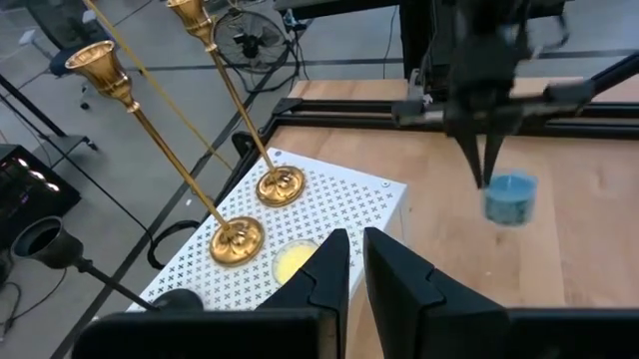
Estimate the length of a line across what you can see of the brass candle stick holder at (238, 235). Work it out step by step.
True span ~ 24.3 cm
Edge pixels: (88, 46), (250, 258)
Span in the image = sqrt((250 - 88)**2 + (258 - 46)**2) = 267 px
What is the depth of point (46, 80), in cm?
387.0
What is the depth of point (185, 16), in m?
0.260
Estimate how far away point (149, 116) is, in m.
2.738
